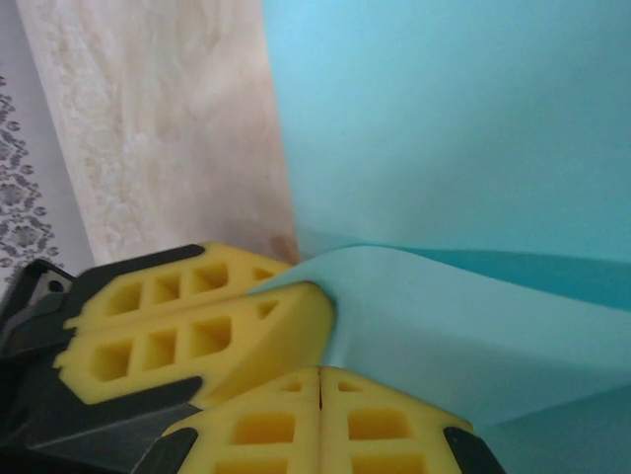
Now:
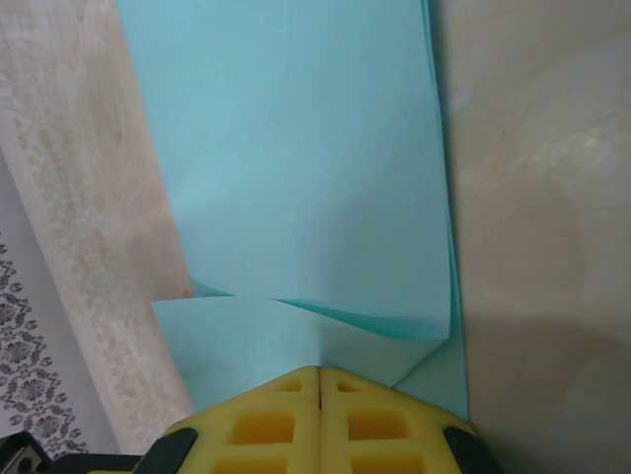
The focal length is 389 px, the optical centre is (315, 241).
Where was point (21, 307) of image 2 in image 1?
[39, 235]
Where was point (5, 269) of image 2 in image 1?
[26, 194]
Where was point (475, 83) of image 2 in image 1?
out of view
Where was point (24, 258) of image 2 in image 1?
[45, 185]
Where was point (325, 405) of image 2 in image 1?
on the gripper
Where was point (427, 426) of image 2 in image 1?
on the gripper
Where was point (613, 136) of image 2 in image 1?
out of view
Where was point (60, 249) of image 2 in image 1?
[91, 178]
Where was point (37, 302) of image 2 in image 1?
[56, 232]
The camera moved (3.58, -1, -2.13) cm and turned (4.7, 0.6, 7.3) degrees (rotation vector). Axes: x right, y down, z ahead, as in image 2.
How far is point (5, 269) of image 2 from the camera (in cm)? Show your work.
In image 1: (26, 194)
Lens distortion: small
Corrected for the turn = (26, 194) rotated by (-4.7, -0.6, -7.3) degrees = (19, 263)
Parallax in x = 19 - 5 = 14 px
Pixels from centre = 19 - 315 = -296 px
Depth = (focal length · move right - pixels from centre · move ahead) / parallax = (389 · 3.58 - (-296) · (-2.13)) / 14 = (1392.62 - 630.48) / 14 = 762.14 / 14 = 54.4 cm
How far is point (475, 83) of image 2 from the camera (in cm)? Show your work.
In image 1: out of view, so can't triangulate
Estimated depth ≈ 4.8 cm
